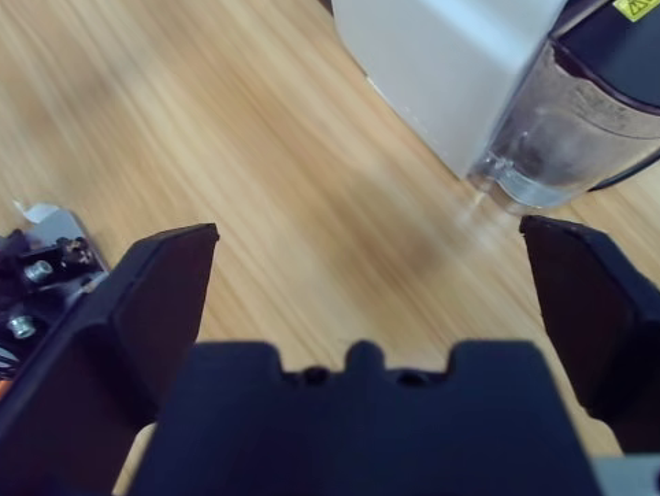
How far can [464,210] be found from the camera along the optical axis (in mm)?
323

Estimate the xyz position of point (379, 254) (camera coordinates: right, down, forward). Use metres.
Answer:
(0.040, 0.005, 0.325)

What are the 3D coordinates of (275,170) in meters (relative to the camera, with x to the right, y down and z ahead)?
(-0.046, -0.066, 0.351)

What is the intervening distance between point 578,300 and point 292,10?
384 millimetres

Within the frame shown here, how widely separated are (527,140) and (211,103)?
0.272 meters

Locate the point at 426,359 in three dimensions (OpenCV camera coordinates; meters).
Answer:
(0.073, 0.085, 0.303)

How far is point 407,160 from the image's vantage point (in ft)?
1.108

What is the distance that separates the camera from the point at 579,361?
93 mm

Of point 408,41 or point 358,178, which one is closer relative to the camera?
point 408,41

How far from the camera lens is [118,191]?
1.199ft

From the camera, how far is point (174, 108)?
1.232 ft

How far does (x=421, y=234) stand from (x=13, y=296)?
30.0 cm

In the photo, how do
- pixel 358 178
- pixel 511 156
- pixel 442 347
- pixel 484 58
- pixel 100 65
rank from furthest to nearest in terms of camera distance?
pixel 100 65
pixel 358 178
pixel 442 347
pixel 511 156
pixel 484 58

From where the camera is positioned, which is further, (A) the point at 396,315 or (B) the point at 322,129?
(B) the point at 322,129

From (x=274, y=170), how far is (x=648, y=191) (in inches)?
12.07

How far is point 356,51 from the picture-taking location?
13.67 inches

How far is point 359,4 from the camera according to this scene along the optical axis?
0.285 m

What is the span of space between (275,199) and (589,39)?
0.802ft

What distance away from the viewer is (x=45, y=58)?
405mm

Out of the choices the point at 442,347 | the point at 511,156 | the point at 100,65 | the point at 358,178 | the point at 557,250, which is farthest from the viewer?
the point at 100,65

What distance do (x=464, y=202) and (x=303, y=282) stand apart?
5.77 inches

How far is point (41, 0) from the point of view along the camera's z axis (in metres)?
0.421

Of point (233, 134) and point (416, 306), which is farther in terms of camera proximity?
point (233, 134)
